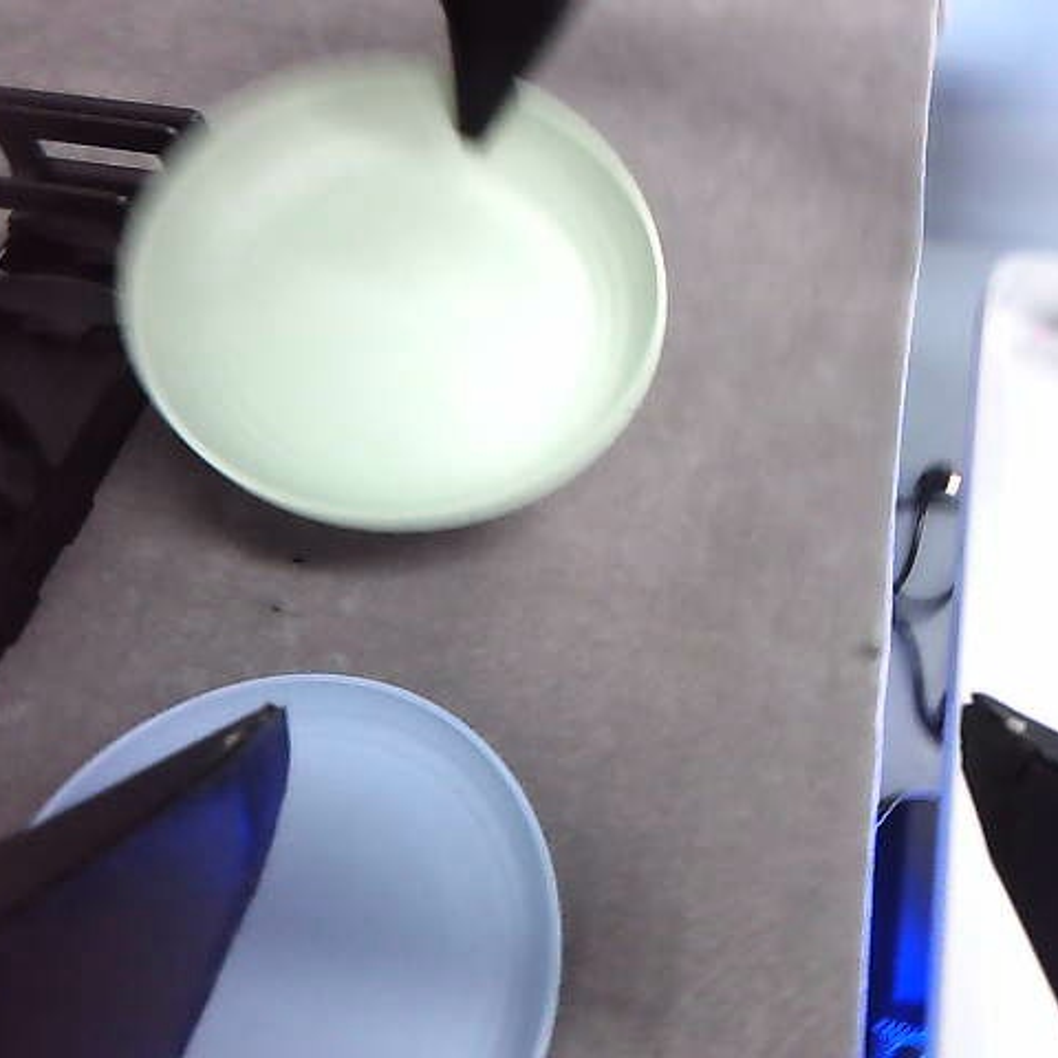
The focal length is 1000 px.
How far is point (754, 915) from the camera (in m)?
0.356
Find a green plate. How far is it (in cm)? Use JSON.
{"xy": [397, 320], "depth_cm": 42.2}
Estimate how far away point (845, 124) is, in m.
0.583
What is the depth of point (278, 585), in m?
0.432
